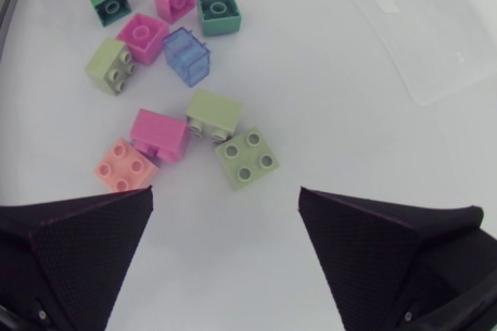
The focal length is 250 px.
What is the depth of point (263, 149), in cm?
15.6
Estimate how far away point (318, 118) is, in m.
0.186
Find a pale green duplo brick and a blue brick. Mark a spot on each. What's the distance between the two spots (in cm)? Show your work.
Pale green duplo brick: at (244, 153), depth ≈ 15.5 cm
Blue brick: at (187, 52), depth ≈ 16.0 cm
Gap in the image plane ≈ 7.7 cm
Depth gap = 16.0 − 15.5 = 0.5 cm
Distance = √(gap in the image plane² + depth gap²) = √(7.7² + 0.5²) = 7.7 cm
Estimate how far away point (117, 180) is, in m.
0.141
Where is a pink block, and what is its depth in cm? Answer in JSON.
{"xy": [143, 33], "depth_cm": 17.8}
